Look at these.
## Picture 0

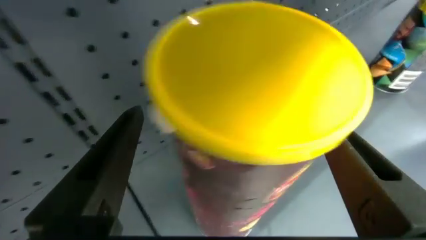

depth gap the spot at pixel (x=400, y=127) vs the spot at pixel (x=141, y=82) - 90mm
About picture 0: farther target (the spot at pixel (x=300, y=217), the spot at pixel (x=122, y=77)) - the spot at pixel (x=300, y=217)
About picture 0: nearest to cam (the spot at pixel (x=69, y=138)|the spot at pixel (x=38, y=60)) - the spot at pixel (x=38, y=60)
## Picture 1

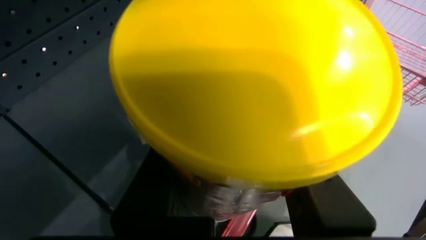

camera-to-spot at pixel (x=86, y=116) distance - 276mm
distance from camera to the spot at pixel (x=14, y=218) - 223mm
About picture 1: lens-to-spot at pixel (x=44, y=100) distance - 284mm
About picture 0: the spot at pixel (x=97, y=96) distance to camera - 204mm
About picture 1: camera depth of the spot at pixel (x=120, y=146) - 261mm
